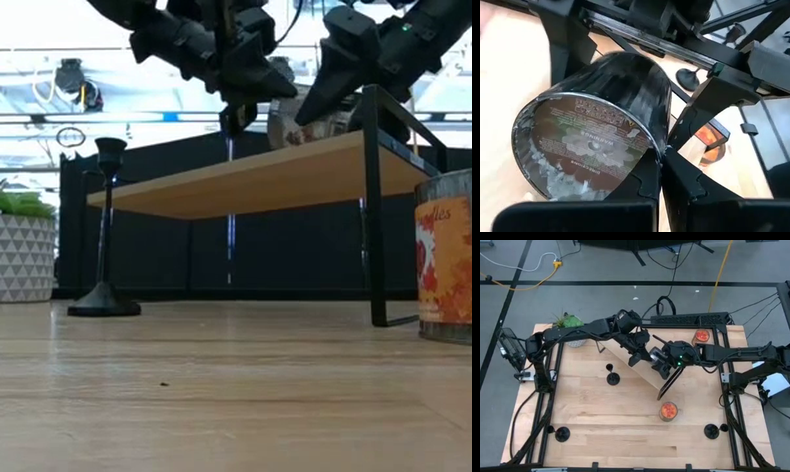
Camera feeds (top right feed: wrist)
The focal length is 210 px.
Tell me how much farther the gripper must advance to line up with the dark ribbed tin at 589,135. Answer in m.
Looks like 0.021 m.

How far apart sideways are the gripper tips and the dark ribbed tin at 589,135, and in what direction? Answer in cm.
My estimate is 3.9 cm to the left.

